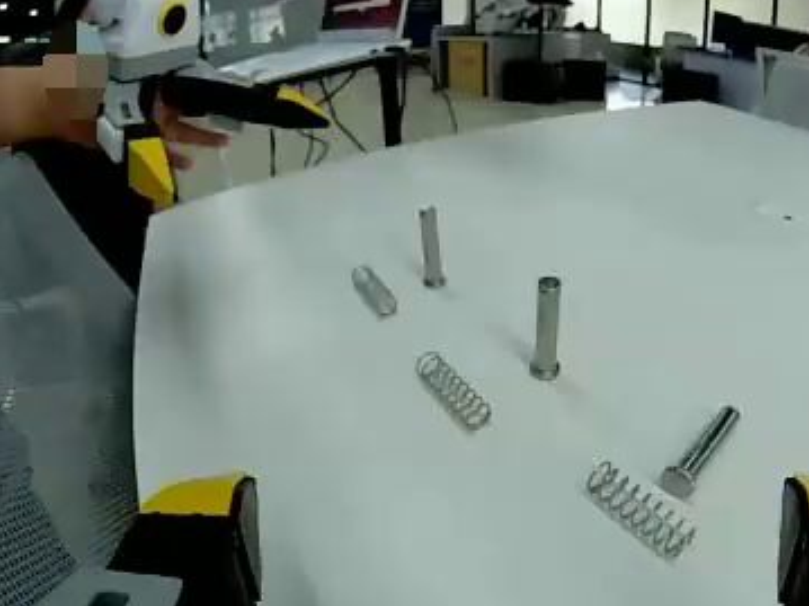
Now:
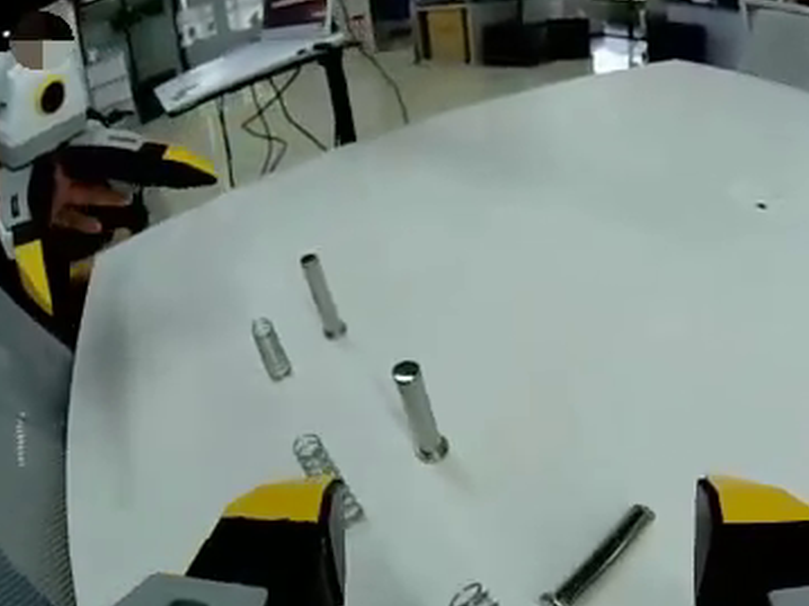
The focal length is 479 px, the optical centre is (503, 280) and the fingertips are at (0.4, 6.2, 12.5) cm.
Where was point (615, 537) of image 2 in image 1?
[713, 430]
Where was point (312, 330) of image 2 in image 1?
[411, 280]
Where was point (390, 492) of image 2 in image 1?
[513, 400]
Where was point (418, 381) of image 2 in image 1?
[556, 295]
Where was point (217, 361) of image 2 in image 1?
[316, 301]
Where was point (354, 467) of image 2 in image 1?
[478, 381]
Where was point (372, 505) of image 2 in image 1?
[498, 410]
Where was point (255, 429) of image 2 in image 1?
[369, 353]
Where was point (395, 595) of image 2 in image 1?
[532, 478]
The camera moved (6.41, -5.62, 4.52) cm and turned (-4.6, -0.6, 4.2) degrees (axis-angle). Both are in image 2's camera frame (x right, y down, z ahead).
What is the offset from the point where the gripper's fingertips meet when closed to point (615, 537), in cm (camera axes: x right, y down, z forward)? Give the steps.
In image 1: (713, 430)
Lens distortion: too large to triangulate
Estimated depth ≈ 17.1 cm
Right of the camera ≈ 4.6 cm
Down from the camera ≈ 10.5 cm
From the fingertips = (right, down, depth) - fingertips = (4.6, 10.5, 17.1) - (0.4, 6.2, 12.5) = (4.2, 4.3, 4.6) cm
Between the fingers? no
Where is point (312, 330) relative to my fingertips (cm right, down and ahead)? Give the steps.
In image 1: (411, 280)
Lens distortion: too large to triangulate
Estimated depth ≈ 30.7 cm
Right of the camera ≈ -13.1 cm
Down from the camera ≈ 3.4 cm
From the fingertips = (right, down, depth) - fingertips = (-13.1, 3.4, 30.7) - (0.4, 6.2, 12.5) = (-13.5, -2.8, 18.2) cm
Between the fingers? no
